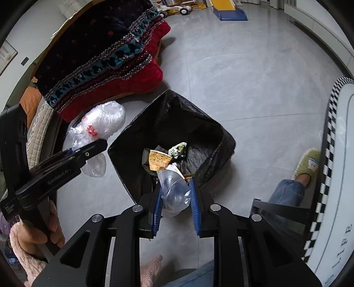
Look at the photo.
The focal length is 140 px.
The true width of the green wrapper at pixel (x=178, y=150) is 76 mm.
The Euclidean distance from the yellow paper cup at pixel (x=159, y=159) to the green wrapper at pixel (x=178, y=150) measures 87 mm.
